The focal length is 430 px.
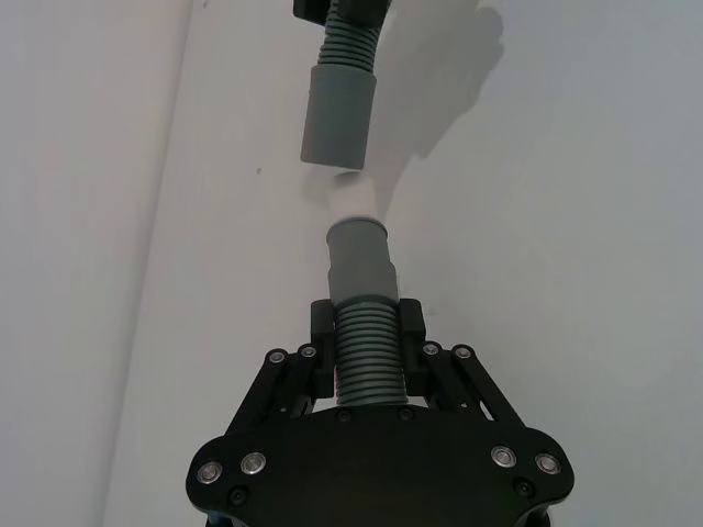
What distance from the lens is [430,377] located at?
0.475 feet

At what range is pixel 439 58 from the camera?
0.257 metres

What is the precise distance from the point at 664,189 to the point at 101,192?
537 millimetres

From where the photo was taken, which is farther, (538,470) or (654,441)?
(654,441)

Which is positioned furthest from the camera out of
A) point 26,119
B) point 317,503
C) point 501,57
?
point 26,119

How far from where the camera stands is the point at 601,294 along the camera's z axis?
6.75 inches

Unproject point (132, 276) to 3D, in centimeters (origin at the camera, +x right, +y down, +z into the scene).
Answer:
(-25.5, 1.3, 50.4)

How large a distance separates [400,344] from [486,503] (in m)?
0.068

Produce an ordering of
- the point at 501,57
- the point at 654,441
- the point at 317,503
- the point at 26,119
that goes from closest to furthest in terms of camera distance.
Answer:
the point at 317,503 → the point at 654,441 → the point at 501,57 → the point at 26,119

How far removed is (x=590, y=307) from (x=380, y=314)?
0.086 meters

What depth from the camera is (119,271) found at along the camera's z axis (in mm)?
496

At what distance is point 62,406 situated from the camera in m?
0.435

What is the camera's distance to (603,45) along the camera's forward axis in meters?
0.198

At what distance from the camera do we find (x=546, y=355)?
0.175m

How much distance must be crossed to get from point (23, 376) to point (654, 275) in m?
0.512

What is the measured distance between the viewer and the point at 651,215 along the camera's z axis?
170 millimetres

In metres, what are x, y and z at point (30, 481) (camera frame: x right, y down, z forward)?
(-0.307, 0.207, 0.410)

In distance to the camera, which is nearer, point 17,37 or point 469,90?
point 469,90

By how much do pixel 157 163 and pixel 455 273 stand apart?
476mm

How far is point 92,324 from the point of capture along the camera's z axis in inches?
18.34

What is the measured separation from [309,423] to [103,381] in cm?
44.1

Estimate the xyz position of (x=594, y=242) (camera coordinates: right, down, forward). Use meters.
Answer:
(0.102, -0.010, 0.179)
